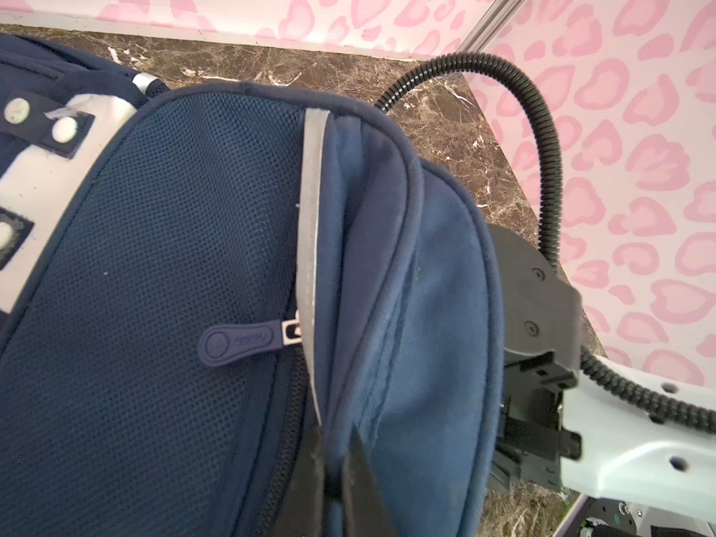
What depth would a depth sensor at the camera report for the spot at pixel (58, 449)? No need to be exact. Reply in plain English. Roughly 9 cm.
Could you work out the distance between the spot at pixel (280, 287) and the spot at pixel (326, 67)? No need to be exact. Reply in plain English. 47 cm or so.
Which has the larger distance to the camera, the spot at pixel (390, 144) or the spot at pixel (630, 484)? Reply in plain English. The spot at pixel (630, 484) is farther.
Distance of the spot at pixel (326, 67) from the lens? No need to be exact. Reply in plain English. Its depth is about 47 cm.
From where the camera stands, is the spot at pixel (462, 35) or the spot at pixel (21, 112) closer? Reply in plain English. Should be the spot at pixel (21, 112).
